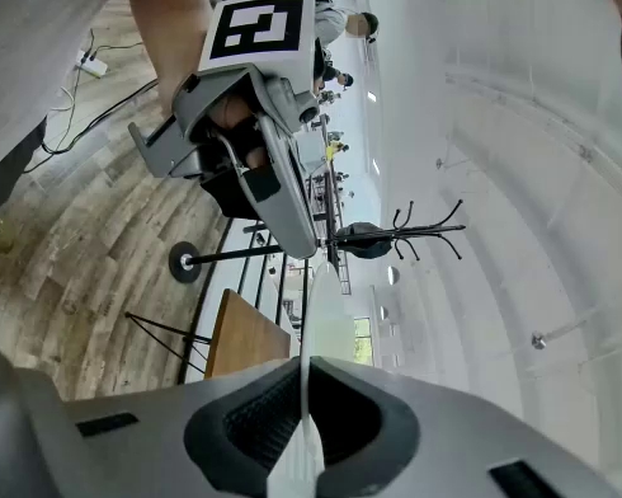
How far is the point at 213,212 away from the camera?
5.884ft

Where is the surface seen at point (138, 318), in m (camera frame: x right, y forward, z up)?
(-1.027, 0.868, -0.403)

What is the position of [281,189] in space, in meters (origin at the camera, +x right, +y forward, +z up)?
(-0.019, 0.121, 0.038)

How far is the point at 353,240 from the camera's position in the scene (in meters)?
1.097

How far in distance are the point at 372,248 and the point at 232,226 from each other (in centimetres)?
154.6

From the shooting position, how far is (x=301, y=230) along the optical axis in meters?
0.136

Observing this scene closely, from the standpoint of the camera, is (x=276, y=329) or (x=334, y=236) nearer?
(x=276, y=329)

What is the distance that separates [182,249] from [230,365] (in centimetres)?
115.0

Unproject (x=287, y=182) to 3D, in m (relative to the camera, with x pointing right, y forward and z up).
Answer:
(-0.015, 0.119, 0.043)

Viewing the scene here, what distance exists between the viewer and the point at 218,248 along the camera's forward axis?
1.800m

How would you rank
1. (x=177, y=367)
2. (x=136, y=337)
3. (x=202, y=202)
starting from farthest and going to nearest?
(x=202, y=202) → (x=177, y=367) → (x=136, y=337)

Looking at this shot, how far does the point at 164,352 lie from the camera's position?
3.298 ft

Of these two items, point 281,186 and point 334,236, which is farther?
point 334,236

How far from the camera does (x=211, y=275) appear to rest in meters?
1.602

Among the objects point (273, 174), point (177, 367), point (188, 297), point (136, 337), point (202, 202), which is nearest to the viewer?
point (273, 174)

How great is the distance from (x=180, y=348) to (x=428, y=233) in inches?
71.30

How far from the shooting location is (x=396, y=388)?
62mm

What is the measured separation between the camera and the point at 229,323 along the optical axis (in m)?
0.596

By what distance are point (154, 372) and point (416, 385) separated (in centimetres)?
153.1

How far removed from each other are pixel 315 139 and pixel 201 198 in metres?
1.268

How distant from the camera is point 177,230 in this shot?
1.324 meters

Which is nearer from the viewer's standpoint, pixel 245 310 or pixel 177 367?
pixel 245 310

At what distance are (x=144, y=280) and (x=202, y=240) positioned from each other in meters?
0.669
